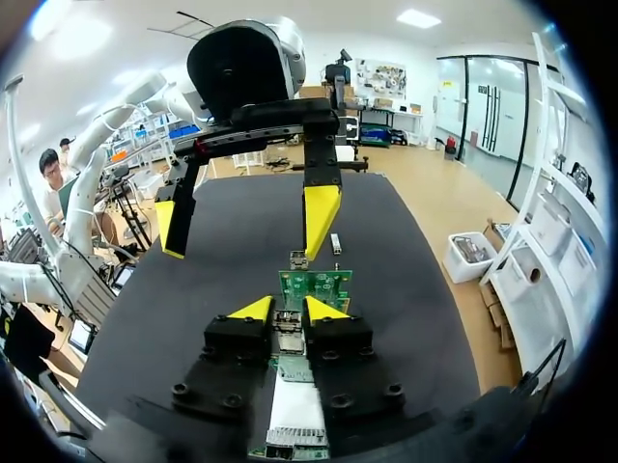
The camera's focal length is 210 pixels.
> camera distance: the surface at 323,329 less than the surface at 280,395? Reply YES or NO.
YES
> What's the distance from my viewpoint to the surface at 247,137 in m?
about 0.148 metres
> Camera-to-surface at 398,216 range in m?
about 0.462 metres
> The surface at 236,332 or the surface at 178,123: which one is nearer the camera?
the surface at 236,332
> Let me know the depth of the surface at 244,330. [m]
about 0.073 metres
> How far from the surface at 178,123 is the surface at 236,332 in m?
about 5.036 metres
